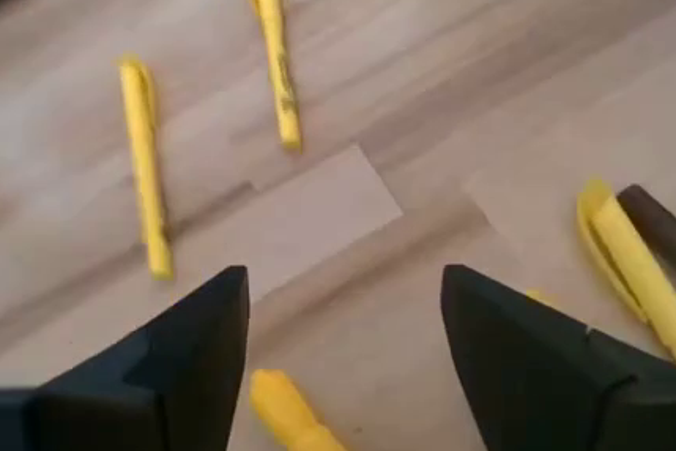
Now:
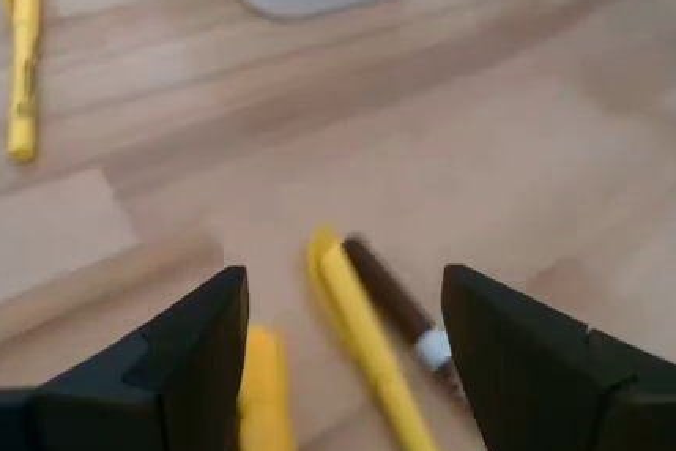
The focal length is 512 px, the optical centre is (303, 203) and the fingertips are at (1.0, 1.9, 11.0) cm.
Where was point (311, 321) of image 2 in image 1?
[590, 281]
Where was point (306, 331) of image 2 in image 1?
[583, 294]
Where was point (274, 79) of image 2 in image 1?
[517, 14]
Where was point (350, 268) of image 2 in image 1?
[628, 225]
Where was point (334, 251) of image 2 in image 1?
[608, 208]
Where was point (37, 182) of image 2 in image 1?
[309, 166]
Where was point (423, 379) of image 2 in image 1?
out of view
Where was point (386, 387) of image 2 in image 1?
out of view
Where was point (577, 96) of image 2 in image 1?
out of view
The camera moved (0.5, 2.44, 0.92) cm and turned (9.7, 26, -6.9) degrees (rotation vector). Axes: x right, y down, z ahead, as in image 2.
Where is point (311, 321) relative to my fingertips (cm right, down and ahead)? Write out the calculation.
In image 1: (590, 281)
Lens distortion: small
Corrected for the turn = (590, 281) rotated by (-9.7, -26, 6.9) degrees = (323, 376)
Shift in y = 376 - 321 = 55 px
Pixels from centre = 376 - 203 = 173 px
Depth = (focal length × move down - pixels from centre × move ahead) / shift = (512 × 2.44 - 173 × 0.92) / 55 = (1249.28 - 159.16) / 55 = 1090.12 / 55 = 19.8 cm
Right of the camera = (x - centre x) × depth / focal length = (311 - 303) × 19.8 / 512 = 0.3 cm
Down from the camera = (y - centre y) × depth / focal length = (321 - 203) × 19.8 / 512 = 4.6 cm
From the fingertips = (right, down, depth) - fingertips = (0.3, 4.6, 19.8) - (1.0, 1.9, 11.0) = (-0.7, 2.7, 8.8) cm
Between the fingers? no
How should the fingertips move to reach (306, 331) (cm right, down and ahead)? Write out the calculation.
In image 1: (583, 294)
Lens distortion: small
Corrected for the turn = (583, 294) rotated by (-9.7, -26, 6.9) degrees = (317, 389)
Shift in y = 389 - 331 = 58 px
Pixels from centre = 389 - 203 = 186 px
Depth = (focal length × move down - pixels from centre × move ahead) / shift = (512 × 2.44 - 186 × 0.92) / 58 = (1249.28 - 171.12) / 58 = 1078.16 / 58 = 18.6 cm
Right of the camera = (x - centre x) × depth / focal length = (306 - 303) × 18.6 / 512 = 0.1 cm
Down from the camera = (y - centre y) × depth / focal length = (331 - 203) × 18.6 / 512 = 4.7 cm
From the fingertips = (right, down, depth) - fingertips = (0.1, 4.7, 18.6) - (1.0, 1.9, 11.0) = (-0.9, 2.8, 7.6) cm
Between the fingers? no
